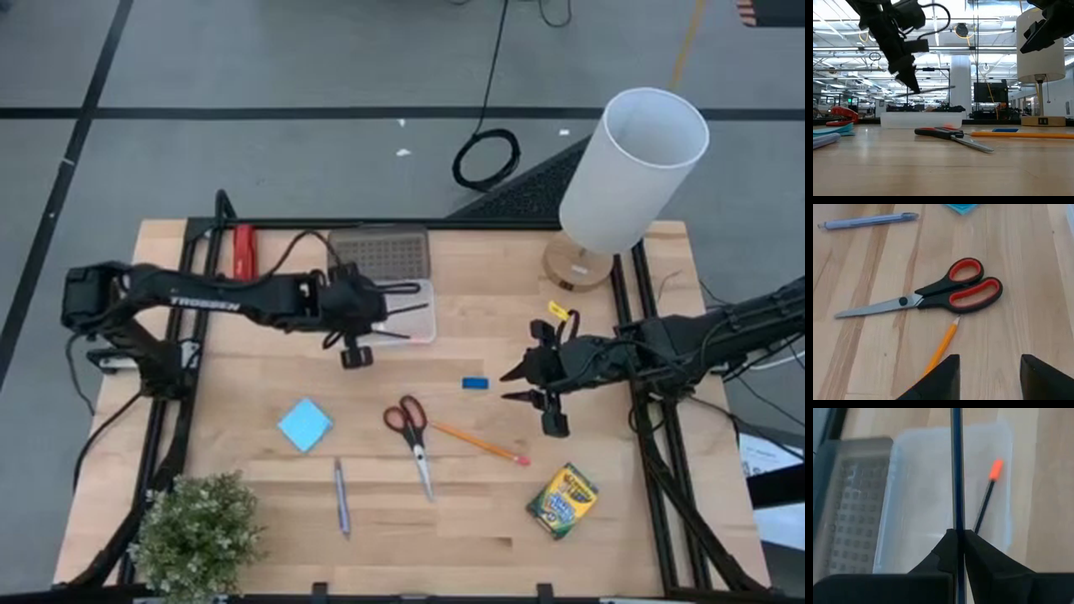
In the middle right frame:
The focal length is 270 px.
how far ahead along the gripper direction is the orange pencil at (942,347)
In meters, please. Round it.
Ignoring sideways offset, the orange pencil at (942,347) is ahead of the fingertips along the tool axis by 0.16 m.
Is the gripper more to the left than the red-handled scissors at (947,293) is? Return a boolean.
false
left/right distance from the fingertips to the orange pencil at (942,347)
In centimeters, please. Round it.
Laterally, the orange pencil at (942,347) lies away from the gripper tips by 3 cm left.
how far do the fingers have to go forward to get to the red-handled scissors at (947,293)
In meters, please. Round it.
The axial distance from the jaws to the red-handled scissors at (947,293) is 0.20 m.
